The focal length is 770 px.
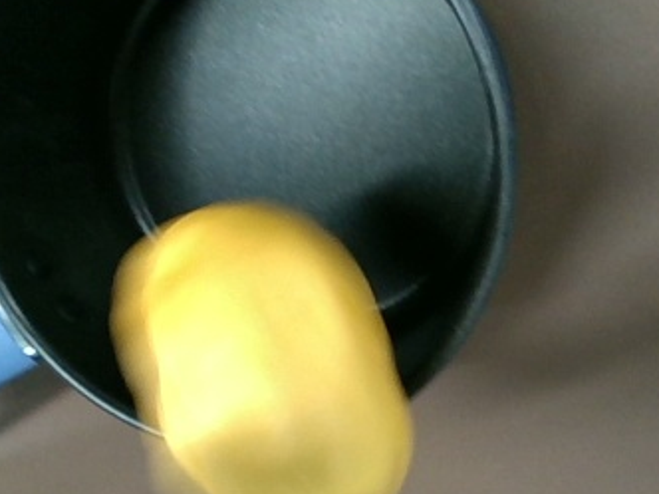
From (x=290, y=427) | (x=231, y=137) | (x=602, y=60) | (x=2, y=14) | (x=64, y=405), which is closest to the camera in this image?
(x=290, y=427)

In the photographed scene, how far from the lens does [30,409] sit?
1.211ft

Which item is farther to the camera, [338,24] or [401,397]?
[338,24]

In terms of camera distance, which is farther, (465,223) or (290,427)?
(465,223)

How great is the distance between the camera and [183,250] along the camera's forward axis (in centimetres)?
18.2

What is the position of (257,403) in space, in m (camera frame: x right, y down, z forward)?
(-0.016, 0.034, 0.165)

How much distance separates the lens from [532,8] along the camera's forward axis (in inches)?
10.19

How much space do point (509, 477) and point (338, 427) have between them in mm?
149

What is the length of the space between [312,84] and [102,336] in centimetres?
11.3

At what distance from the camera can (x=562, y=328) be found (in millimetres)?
280

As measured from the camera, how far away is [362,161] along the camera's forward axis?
0.884 feet

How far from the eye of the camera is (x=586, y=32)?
0.255m

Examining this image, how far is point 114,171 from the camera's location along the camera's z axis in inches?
11.45

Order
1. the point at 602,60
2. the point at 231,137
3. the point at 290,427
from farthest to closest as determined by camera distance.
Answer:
the point at 231,137 > the point at 602,60 > the point at 290,427

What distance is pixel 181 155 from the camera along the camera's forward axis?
289mm

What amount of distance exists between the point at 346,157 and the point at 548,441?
0.131 meters

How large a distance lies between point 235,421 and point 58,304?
108mm

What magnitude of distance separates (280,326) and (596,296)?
14.6 cm

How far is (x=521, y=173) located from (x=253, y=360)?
5.69 inches

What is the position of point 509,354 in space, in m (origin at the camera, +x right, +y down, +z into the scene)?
(0.066, 0.040, 0.288)

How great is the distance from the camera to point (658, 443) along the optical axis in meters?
0.279

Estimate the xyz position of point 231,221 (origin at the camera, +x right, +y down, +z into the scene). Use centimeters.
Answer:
(-2.4, -0.6, 18.4)

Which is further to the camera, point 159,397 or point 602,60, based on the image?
point 602,60
